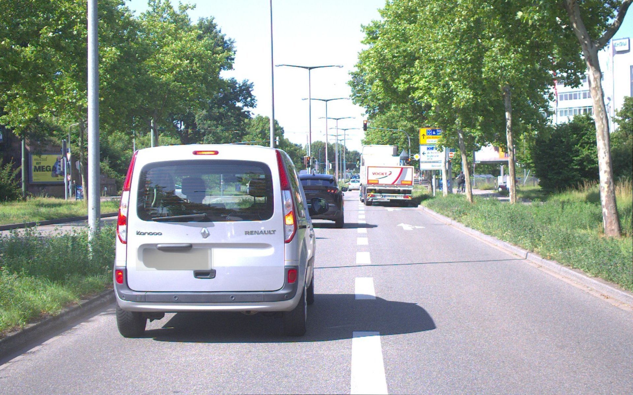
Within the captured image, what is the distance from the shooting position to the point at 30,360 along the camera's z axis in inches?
367

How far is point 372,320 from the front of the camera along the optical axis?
11782mm

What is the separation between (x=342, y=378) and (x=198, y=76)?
61.4 metres

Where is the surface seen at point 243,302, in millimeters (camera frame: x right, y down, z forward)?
(-589, 898, 9343)

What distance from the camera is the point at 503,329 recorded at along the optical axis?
11.1 meters

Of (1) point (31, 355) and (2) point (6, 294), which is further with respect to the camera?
(2) point (6, 294)

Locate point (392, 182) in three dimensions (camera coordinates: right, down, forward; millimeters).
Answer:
(4157, -577, 60375)

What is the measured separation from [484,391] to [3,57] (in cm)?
2997

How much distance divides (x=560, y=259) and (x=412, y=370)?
10585 mm

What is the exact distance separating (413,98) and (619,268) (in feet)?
179

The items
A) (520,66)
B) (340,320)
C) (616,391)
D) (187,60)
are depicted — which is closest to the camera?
(616,391)

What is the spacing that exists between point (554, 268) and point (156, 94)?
52418mm

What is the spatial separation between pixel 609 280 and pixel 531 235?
8.10 m

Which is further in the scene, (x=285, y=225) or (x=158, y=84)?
(x=158, y=84)

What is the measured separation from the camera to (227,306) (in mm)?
9328

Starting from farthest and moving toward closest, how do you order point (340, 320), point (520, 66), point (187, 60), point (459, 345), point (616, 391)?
point (187, 60), point (520, 66), point (340, 320), point (459, 345), point (616, 391)

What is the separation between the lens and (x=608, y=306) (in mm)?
12905

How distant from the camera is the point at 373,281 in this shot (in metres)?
16.1

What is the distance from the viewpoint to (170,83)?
67.5m

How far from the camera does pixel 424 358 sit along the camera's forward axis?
30.5ft

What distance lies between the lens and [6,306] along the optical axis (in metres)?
10.3

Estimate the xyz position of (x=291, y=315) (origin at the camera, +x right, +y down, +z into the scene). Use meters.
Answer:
(-0.19, 1.00, 9.39)

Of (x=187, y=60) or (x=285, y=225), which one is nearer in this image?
(x=285, y=225)
